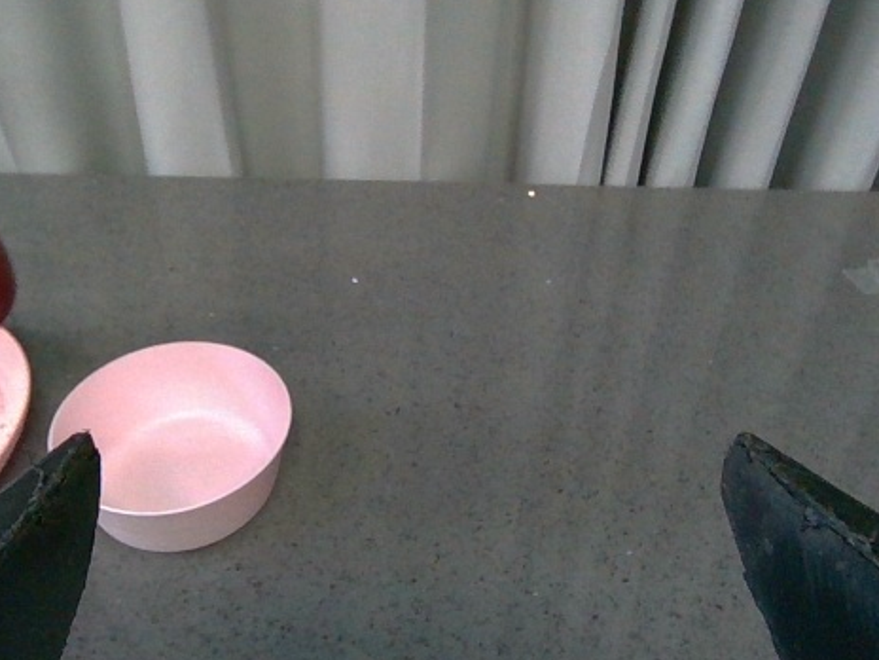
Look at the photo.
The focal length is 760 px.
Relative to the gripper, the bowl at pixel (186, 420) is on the left.
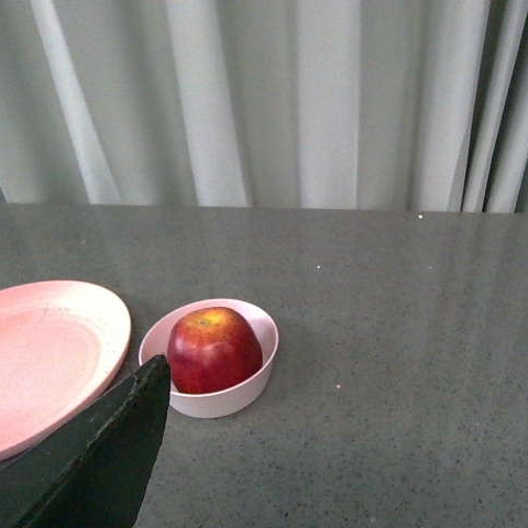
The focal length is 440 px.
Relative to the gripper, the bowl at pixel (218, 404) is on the left.
